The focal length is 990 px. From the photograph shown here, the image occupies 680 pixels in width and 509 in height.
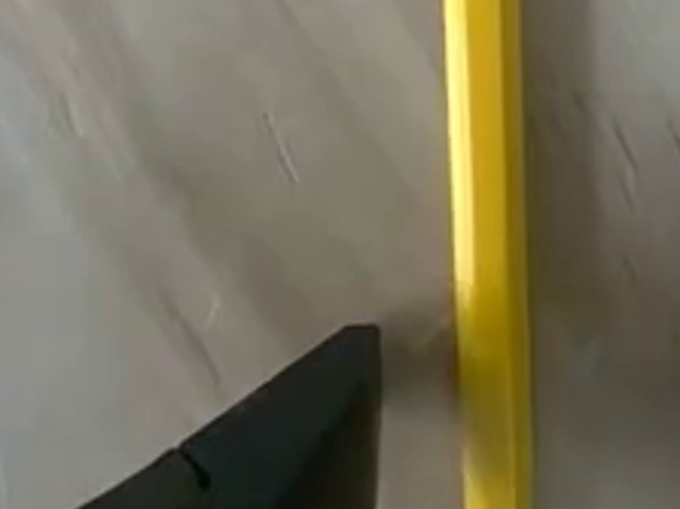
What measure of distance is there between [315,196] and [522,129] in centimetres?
2.4

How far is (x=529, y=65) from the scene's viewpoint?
0.10 metres

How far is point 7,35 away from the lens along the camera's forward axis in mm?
110

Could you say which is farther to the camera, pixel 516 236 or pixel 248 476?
pixel 516 236

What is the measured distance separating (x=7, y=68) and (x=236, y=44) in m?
0.03

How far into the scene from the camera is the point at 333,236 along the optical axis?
0.364ft

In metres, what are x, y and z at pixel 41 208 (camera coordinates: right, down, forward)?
(-0.033, -0.005, 0.115)

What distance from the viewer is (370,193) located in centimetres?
10.9

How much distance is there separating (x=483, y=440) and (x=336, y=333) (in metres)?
0.02

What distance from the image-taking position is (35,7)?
109mm

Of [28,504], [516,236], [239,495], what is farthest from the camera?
[28,504]

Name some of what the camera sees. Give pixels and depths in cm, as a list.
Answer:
- yellow pencil (474, 108): 9.9 cm

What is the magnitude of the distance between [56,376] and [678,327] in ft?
0.23

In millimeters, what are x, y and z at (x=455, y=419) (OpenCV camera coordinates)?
(14, 19, 115)

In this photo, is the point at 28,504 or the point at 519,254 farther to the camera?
the point at 28,504

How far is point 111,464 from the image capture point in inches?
4.82

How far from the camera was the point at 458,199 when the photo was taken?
10.2 centimetres

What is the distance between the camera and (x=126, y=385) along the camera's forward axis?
0.12 m
